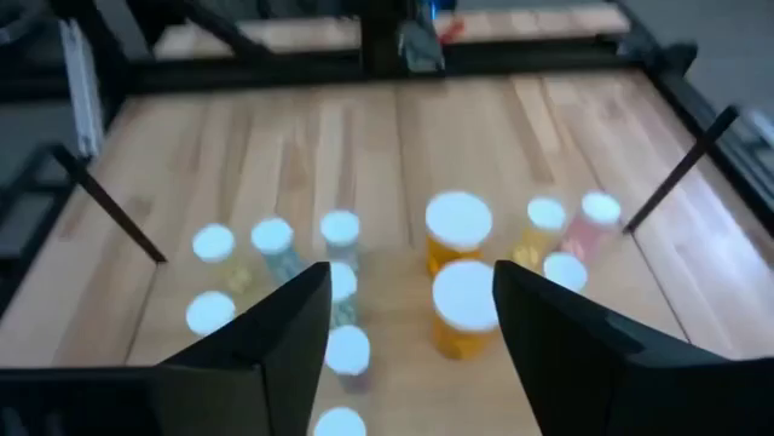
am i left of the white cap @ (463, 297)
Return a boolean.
True

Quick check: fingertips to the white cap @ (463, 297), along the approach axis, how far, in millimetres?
Roughly 104 mm ahead of the tips.

